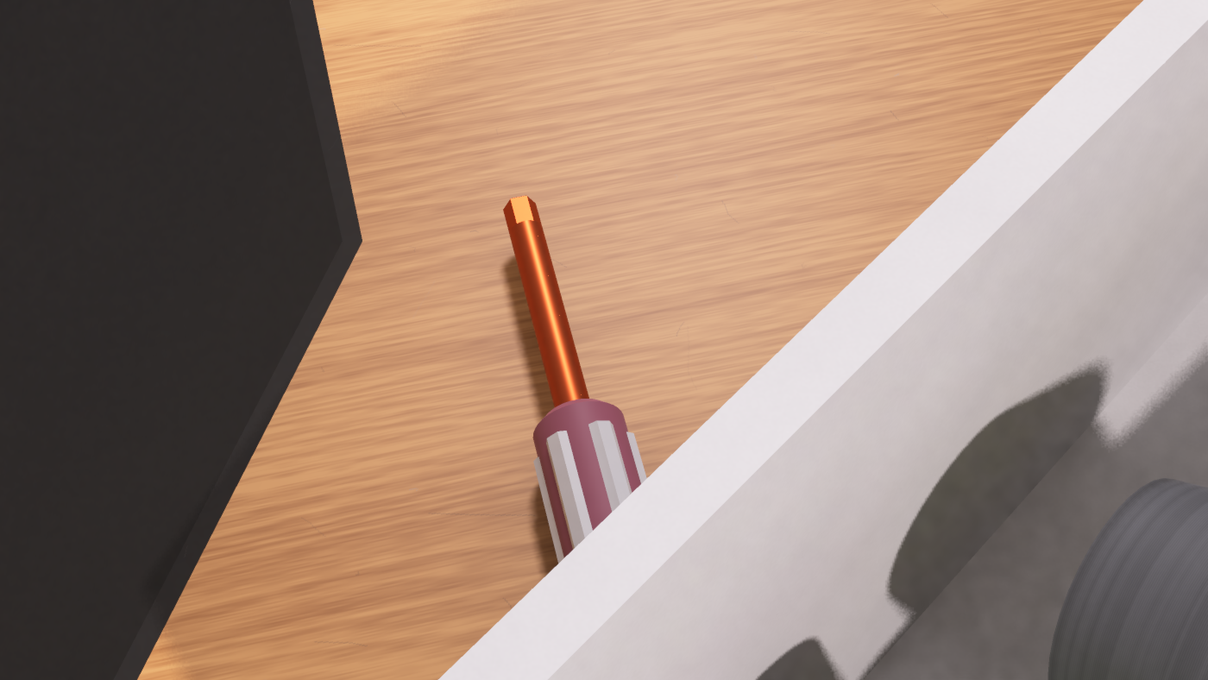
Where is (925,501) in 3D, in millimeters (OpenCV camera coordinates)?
(68, 34, 367)

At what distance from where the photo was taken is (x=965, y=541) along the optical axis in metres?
0.425

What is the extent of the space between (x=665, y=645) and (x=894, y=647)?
0.536 feet

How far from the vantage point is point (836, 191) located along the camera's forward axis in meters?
0.519

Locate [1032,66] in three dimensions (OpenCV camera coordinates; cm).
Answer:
(13.4, -8.6, 54.7)

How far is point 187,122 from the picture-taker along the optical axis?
0.296 m

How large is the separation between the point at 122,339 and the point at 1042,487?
0.258 m

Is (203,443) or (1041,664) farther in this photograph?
(1041,664)

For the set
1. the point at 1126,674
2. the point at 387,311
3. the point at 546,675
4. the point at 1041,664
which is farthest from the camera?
the point at 387,311

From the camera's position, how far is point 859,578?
361 millimetres

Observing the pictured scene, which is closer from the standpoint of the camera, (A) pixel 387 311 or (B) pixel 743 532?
(B) pixel 743 532

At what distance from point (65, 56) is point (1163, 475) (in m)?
0.314

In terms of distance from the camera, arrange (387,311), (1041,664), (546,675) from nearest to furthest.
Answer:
(546,675)
(1041,664)
(387,311)

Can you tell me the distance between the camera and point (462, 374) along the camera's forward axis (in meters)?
0.483

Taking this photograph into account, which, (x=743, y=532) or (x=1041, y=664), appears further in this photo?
(x=1041, y=664)

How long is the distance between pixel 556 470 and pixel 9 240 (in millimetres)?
207

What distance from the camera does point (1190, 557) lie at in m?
0.307

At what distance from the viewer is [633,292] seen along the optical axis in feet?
1.637

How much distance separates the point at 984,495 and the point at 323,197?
0.555 feet

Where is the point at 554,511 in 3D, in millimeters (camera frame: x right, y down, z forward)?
(-12, 43, 439)

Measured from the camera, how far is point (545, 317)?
18.58 inches

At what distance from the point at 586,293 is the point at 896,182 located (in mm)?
101

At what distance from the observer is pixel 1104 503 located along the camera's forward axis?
45.3cm
